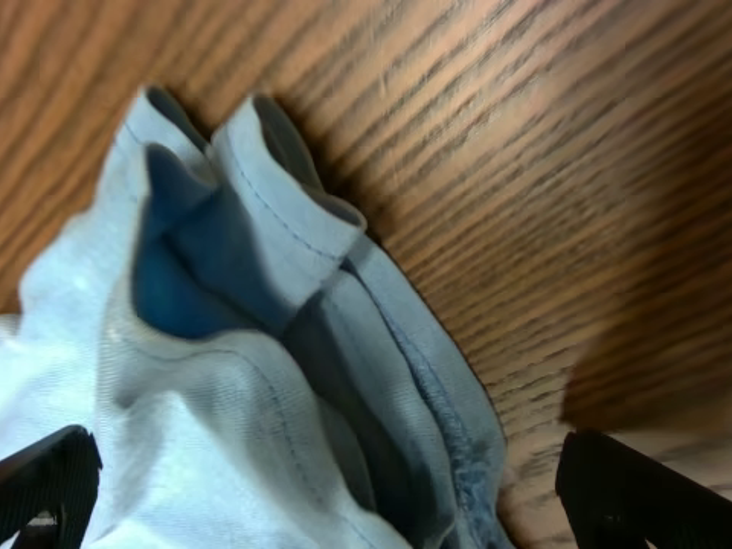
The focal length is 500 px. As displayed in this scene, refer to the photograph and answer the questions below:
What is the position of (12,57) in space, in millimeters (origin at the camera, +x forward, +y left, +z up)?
(127, 97, 60)

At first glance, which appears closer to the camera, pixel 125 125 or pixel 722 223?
pixel 722 223

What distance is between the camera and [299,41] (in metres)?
0.097

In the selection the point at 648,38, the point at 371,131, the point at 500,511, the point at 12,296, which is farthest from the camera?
the point at 12,296

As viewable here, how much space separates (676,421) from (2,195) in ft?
0.626

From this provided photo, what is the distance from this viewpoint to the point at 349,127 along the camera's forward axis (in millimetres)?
100

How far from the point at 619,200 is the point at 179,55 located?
0.095 m

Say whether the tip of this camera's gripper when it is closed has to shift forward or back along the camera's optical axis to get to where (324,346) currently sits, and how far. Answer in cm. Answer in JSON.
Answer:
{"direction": "forward", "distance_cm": 2.0}

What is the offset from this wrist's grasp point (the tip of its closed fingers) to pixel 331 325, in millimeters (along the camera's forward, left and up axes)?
(18, 0, 23)

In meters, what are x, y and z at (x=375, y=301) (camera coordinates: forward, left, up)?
(0.111, -0.002, -0.006)

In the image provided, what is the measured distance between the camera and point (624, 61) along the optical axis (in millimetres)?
80

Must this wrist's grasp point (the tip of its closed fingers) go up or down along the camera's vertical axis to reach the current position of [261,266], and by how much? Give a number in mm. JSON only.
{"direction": "up", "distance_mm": 36}

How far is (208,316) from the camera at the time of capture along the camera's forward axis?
0.104 metres

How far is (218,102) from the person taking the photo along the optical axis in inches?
4.27

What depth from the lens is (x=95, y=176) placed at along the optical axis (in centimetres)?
13.1

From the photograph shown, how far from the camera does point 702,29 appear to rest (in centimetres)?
7.5

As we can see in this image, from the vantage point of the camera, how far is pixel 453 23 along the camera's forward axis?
0.283ft

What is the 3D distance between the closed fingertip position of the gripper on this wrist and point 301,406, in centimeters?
1.1

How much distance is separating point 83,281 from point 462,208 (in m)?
0.091

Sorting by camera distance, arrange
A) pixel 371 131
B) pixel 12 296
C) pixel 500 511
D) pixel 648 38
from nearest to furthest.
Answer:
pixel 648 38, pixel 371 131, pixel 500 511, pixel 12 296

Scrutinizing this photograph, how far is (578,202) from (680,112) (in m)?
0.020

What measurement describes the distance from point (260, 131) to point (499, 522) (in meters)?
0.104

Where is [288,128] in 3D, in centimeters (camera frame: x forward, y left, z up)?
(10.1, 1.6, 3.0)

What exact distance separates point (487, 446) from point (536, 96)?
73mm

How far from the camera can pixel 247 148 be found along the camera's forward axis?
92 mm

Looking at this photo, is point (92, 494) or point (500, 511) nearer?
point (92, 494)

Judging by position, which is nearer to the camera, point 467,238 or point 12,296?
point 467,238
